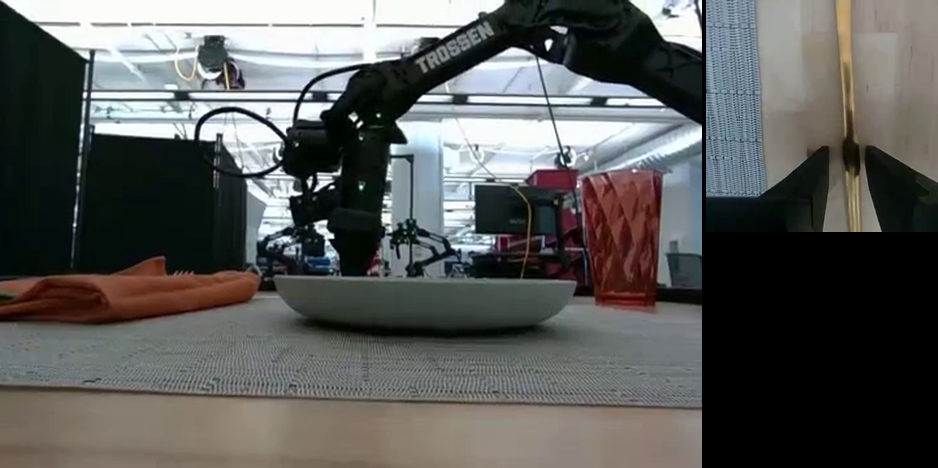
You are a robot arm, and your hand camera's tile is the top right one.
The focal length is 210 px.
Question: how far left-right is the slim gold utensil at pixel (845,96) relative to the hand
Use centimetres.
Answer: left by 0.1 cm

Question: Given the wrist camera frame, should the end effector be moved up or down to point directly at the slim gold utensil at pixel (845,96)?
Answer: up

